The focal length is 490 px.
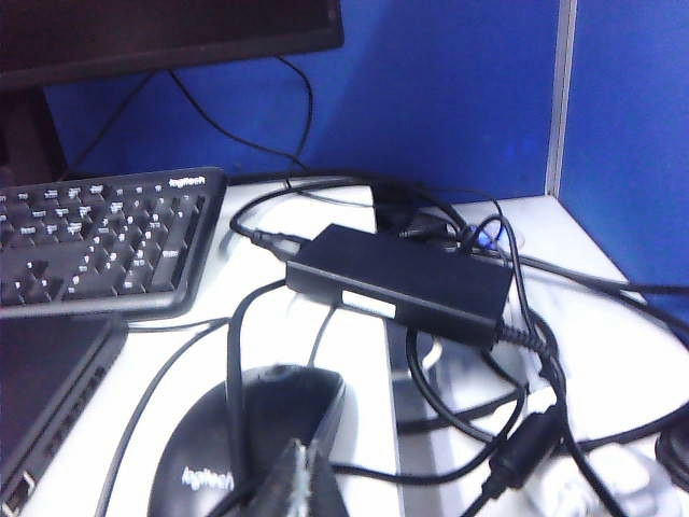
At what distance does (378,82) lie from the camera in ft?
1.62

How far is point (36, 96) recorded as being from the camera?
41.1 cm

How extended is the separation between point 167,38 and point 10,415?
0.817 ft

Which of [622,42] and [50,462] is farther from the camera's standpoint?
[622,42]

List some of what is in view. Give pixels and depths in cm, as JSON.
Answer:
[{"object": "power brick", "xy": [398, 282], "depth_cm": 30.6}, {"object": "black mouse", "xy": [253, 442], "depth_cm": 18.3}]

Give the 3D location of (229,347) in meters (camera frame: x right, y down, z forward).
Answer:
(-0.055, 0.041, 0.223)

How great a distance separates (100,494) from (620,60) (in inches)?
17.92

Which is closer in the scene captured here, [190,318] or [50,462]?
[50,462]

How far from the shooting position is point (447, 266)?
0.33 meters

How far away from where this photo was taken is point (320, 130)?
1.696 ft

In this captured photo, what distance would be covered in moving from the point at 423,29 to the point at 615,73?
0.571 feet

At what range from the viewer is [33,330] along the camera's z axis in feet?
0.94

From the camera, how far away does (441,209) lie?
1.607 feet

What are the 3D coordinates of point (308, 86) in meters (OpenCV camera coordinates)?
(-0.043, -0.172, 0.495)

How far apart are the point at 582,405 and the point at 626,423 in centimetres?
2.5

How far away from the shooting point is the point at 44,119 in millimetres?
426

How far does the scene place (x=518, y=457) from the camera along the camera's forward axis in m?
0.22

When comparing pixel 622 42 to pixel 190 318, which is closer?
pixel 190 318
